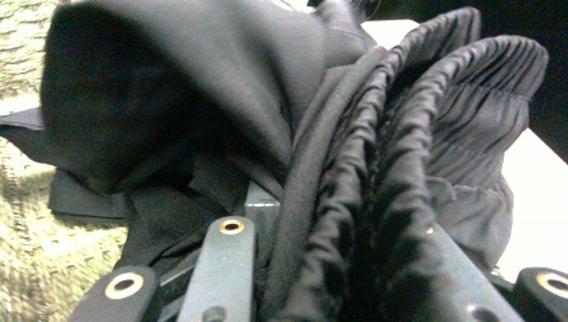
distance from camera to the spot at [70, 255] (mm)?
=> 203 millimeters
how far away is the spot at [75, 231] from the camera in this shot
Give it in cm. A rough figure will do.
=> 21 centimeters
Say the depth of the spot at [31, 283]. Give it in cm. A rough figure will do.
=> 19 centimeters
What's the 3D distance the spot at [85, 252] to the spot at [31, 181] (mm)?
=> 74 millimeters
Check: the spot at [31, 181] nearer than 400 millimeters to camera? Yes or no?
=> Yes
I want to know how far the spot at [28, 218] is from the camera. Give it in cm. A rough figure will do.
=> 21 centimeters
